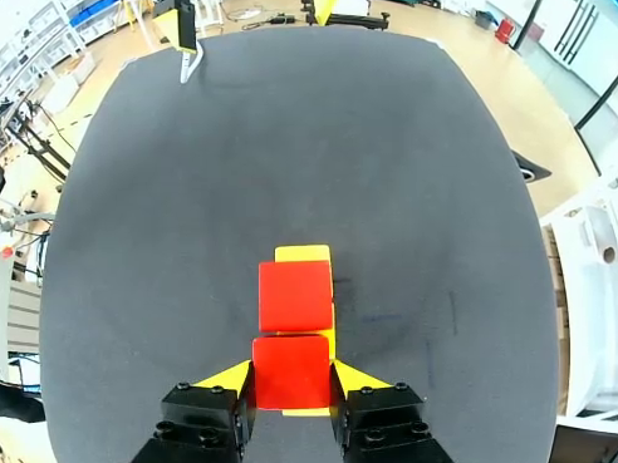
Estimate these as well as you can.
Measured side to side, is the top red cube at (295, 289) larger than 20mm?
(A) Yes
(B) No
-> A
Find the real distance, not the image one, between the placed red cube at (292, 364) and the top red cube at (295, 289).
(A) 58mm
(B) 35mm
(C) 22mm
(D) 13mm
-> B
